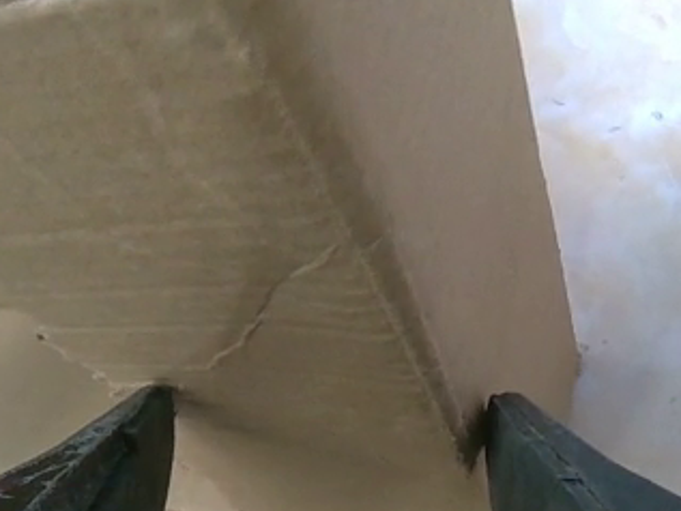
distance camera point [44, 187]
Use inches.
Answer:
3.7
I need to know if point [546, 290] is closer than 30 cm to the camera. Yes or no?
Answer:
Yes.
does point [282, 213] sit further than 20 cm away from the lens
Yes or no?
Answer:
No.
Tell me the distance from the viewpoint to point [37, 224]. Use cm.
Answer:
10.2
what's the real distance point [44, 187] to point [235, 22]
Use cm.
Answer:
3.7
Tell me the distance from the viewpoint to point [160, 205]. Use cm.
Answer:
9.3
